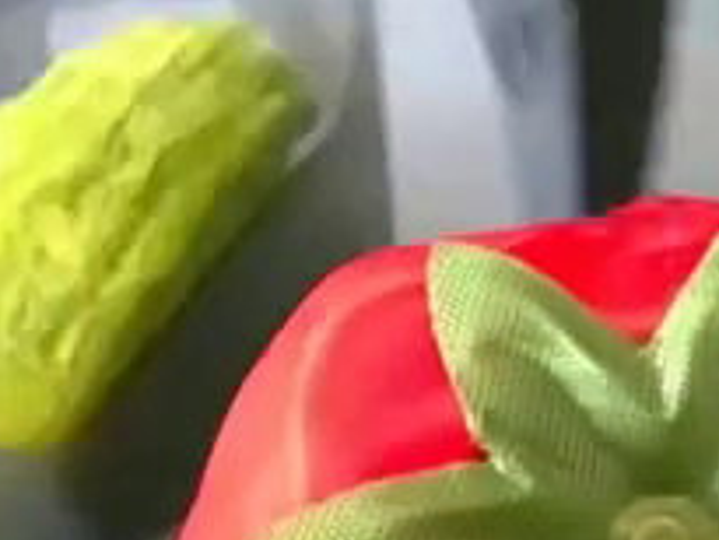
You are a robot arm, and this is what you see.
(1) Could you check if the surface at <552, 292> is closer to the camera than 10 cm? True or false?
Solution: true
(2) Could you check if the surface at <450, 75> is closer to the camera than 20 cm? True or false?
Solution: false
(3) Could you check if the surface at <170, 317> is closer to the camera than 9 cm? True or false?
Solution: false
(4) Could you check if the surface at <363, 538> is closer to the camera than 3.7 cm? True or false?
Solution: false
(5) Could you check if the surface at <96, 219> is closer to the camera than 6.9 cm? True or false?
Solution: false
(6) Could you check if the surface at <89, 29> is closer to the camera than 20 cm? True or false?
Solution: false
